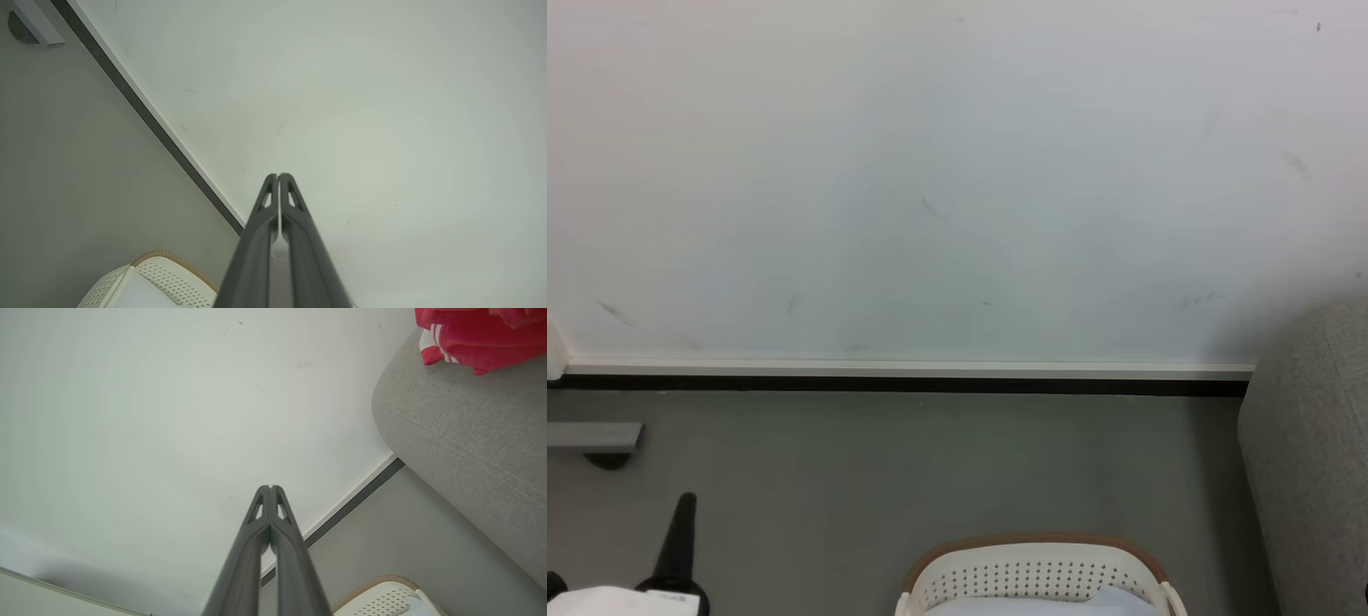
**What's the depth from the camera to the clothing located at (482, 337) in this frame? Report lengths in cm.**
16.1 centimetres.

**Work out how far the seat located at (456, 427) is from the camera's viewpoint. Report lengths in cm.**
21.5 centimetres.

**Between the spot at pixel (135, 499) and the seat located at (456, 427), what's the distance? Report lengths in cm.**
77.7 centimetres.

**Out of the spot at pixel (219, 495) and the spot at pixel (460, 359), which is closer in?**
The spot at pixel (460, 359).

